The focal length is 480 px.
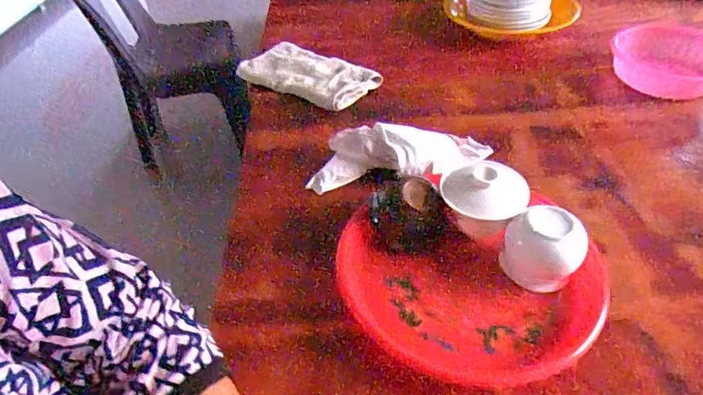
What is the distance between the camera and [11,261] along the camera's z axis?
0.811 ft

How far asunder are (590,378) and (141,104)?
4.128ft

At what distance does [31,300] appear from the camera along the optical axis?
0.845 ft

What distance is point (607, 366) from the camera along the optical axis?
405mm

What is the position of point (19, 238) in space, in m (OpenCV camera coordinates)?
(-0.175, 0.022, 0.252)

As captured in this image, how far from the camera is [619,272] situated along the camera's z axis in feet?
1.587

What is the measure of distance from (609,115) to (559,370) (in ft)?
1.492

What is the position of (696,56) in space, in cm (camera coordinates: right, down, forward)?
(56.6, -23.1, 78.1)

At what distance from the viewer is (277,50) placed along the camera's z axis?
0.902 metres

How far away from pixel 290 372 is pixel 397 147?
295 millimetres

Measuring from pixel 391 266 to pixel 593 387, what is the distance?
0.204m

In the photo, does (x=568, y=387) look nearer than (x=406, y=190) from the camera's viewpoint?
Yes

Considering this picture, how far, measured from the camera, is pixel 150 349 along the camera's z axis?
0.306 meters

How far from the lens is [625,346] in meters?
0.423

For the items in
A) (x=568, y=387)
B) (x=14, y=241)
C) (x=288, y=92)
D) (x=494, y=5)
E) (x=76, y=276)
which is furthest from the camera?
(x=494, y=5)

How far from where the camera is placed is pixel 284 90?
797 millimetres

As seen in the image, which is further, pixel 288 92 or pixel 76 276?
pixel 288 92

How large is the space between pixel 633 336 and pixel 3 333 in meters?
0.478

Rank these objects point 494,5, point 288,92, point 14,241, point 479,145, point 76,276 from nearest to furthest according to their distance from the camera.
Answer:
1. point 14,241
2. point 76,276
3. point 479,145
4. point 288,92
5. point 494,5

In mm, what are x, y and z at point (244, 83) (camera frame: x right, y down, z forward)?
(-192, -206, 861)

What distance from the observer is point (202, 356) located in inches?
12.40

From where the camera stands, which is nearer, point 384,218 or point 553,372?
point 553,372

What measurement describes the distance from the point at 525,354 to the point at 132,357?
0.312 meters
